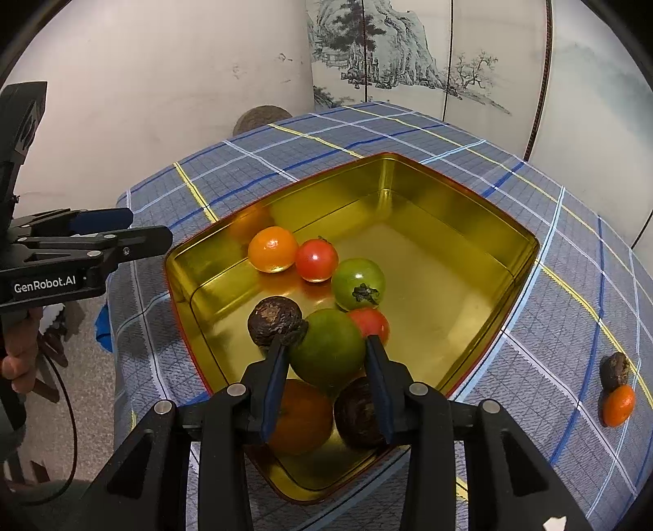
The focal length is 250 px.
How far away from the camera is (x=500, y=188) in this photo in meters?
0.279

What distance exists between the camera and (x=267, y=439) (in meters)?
0.066

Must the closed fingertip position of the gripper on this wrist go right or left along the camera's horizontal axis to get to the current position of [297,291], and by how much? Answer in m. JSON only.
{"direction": "left", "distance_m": 0.021}

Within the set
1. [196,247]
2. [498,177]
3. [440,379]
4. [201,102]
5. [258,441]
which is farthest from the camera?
[201,102]

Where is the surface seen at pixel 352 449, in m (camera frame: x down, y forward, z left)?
(0.096, 0.115, -0.016)

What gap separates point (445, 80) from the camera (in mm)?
742

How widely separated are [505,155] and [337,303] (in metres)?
0.487

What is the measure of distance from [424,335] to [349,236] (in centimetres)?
10.7

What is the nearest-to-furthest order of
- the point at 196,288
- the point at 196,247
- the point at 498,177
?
the point at 196,247 < the point at 196,288 < the point at 498,177

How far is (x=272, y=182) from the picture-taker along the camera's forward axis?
291mm

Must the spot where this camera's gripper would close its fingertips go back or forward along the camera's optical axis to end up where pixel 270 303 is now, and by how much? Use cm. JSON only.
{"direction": "forward", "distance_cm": 2.4}

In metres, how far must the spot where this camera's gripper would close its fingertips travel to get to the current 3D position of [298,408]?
0.037

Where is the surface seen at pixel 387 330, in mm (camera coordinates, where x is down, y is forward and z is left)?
(31, 142, -37)

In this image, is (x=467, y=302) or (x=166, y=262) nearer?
(x=166, y=262)

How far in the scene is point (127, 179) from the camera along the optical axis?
1.096 m

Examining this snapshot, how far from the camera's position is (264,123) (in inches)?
53.53

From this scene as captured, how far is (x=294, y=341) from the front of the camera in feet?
0.342

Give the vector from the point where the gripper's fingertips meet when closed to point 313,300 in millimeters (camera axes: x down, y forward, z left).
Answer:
(-20, 51, 9)

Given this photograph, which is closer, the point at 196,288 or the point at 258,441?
the point at 258,441

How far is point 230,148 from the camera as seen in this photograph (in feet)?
1.292

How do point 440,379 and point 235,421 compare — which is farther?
point 440,379

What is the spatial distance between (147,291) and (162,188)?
0.225 meters

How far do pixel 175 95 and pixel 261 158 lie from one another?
4.323ft

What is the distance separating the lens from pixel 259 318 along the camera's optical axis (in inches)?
5.80

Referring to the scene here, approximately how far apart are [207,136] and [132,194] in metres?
1.255

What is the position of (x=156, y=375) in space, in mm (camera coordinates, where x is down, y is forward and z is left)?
(72, 143, 123)

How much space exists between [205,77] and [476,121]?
57.18 inches
